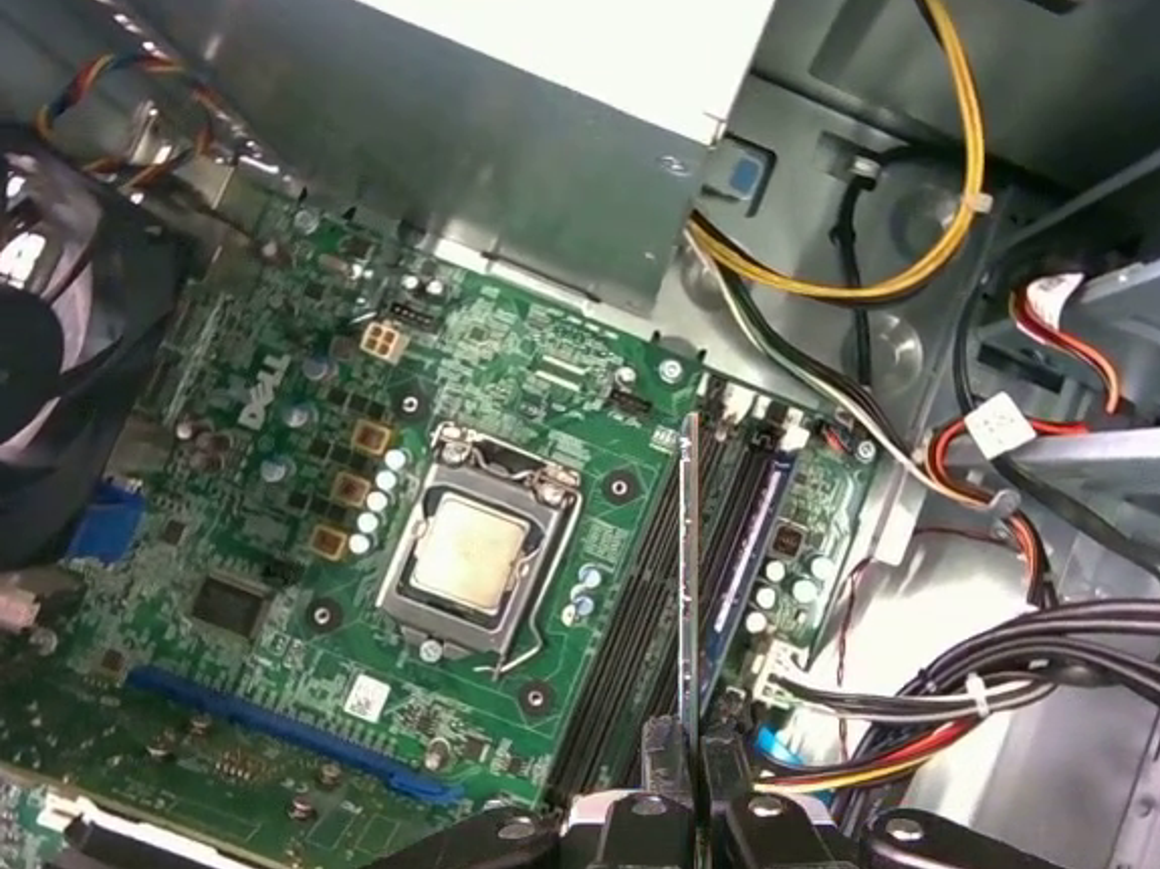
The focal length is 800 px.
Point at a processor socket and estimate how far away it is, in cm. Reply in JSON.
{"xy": [487, 535], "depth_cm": 26.1}
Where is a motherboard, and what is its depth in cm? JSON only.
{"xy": [378, 622], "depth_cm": 26.4}
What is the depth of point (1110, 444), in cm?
17.6
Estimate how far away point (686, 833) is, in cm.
10.2
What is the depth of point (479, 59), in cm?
13.5
